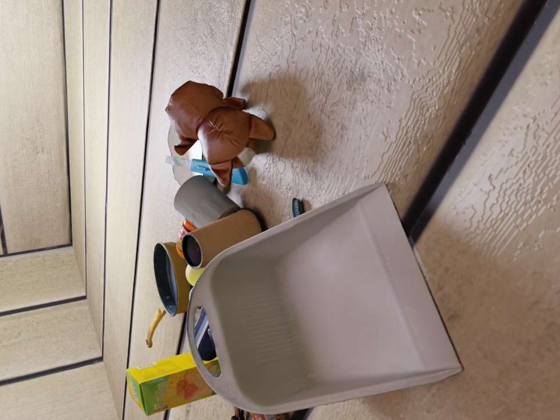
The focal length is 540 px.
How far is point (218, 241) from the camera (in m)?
0.86
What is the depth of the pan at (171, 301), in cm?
145.0
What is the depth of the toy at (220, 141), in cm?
88.7
